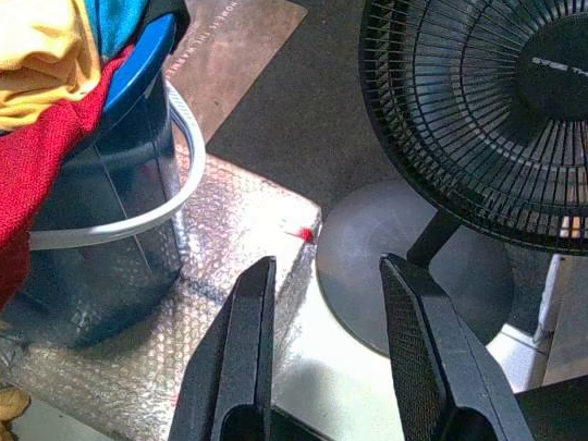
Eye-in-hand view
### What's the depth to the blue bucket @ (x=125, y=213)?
around 29.6 cm

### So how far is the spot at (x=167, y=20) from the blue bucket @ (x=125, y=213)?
around 12.7 cm

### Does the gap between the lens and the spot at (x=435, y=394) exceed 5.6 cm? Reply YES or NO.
YES

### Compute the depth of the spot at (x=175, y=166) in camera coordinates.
around 35.7 cm

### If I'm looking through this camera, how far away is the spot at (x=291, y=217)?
around 52.3 cm

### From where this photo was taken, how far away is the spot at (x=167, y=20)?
around 25.2 cm

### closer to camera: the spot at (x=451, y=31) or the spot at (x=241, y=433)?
the spot at (x=241, y=433)

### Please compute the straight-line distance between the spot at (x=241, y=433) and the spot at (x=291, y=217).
around 45.3 cm

